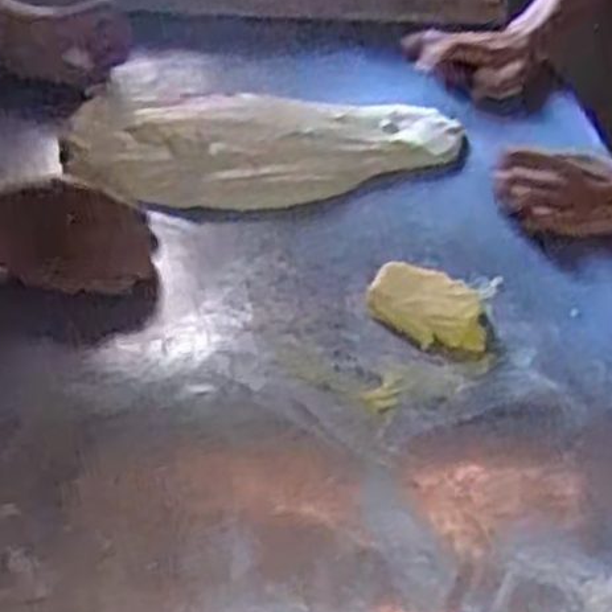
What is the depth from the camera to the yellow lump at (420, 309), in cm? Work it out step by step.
Opposite edges: (365, 294), (488, 324)
True span across the view ≈ 10.2 cm
Span in pixels = √((488 − 365)² + (324 − 294)²) = 127 px
Focal length ≈ 990 px
Distance from the camera = focal length × true span / span in pixels = 990 × 10.2 / 127 = 79.5 cm
